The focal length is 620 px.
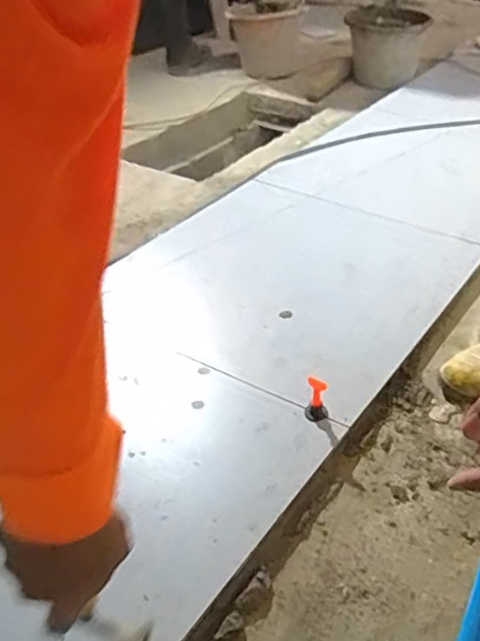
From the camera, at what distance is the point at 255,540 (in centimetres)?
71.8

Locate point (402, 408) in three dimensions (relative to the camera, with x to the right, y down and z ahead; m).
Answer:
(0.251, 0.136, 0.914)

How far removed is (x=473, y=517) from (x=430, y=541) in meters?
0.070

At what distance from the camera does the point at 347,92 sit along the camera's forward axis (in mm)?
2186

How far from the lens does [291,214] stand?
144.9cm

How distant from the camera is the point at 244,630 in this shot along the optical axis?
2.126 feet

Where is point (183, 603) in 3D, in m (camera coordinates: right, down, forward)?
(-0.061, 0.313, 0.658)

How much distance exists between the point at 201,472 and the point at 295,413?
6.42 inches

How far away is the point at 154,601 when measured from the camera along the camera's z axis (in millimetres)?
665

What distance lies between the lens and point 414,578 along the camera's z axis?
0.677m

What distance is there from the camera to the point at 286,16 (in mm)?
2278

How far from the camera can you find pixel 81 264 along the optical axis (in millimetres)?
331

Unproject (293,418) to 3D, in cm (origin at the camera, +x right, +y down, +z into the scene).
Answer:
(7.9, 14.4, 87.8)

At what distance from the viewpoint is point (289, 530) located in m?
0.745

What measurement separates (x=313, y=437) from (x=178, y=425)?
19.4 cm
